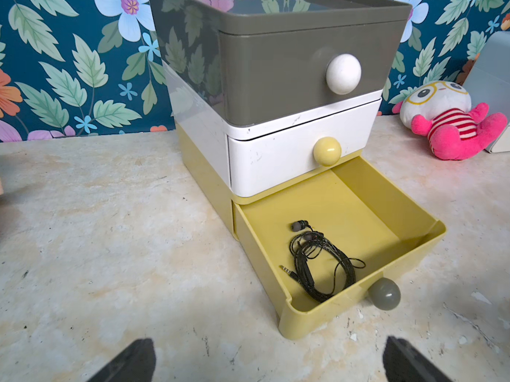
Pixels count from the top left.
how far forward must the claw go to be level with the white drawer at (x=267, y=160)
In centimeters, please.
Approx. 16.8 centimeters.
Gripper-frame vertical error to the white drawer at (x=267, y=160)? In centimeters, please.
Up: 2.2 centimeters.
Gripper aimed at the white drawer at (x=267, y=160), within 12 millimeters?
no
